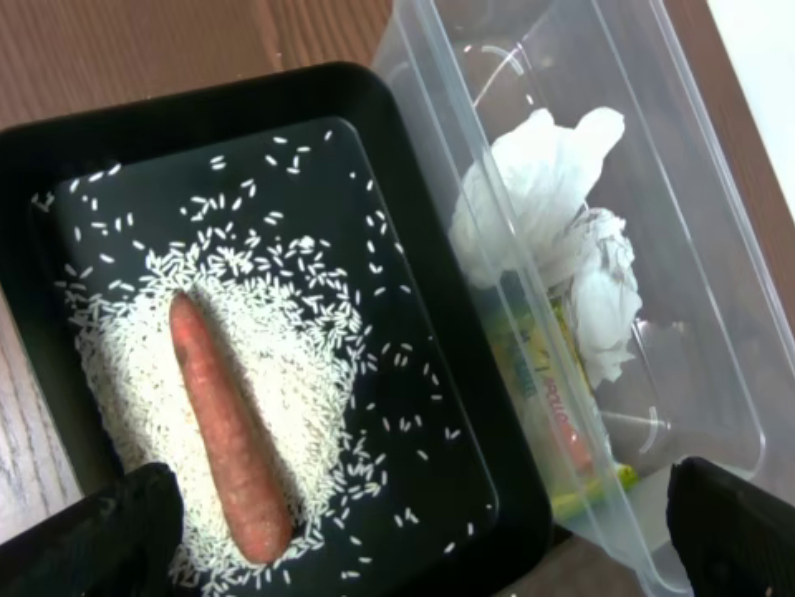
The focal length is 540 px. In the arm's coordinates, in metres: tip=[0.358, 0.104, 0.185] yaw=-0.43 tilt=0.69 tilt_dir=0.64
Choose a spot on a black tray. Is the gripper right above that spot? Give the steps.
Black tray: pixel (476, 488)
Going straight down, the gripper lands at: (278, 414)
Offset right in the picture ≈ 0.111 m
Offset up in the picture ≈ -0.043 m
Picture right, in the arm's axes = (cos(yaw), sin(yaw)) = (cos(-0.43), sin(-0.43)) = (0.909, -0.417)
Picture up, in the arm's axes = (-sin(yaw), cos(yaw)) = (0.417, 0.909)
Move = offset right × picture right + offset up × picture up = 0.111 × (0.909, -0.417) + (-0.043) × (0.417, 0.909) = (0.083, -0.085) m
Target = tip + move = (0.358, 0.104) + (0.083, -0.085) = (0.441, 0.019) m
Distance to move = √(0.083² + (-0.085)²) = 0.119 m
Lined up (within 0.02 m)? 0.119 ≥ 0.02, so no
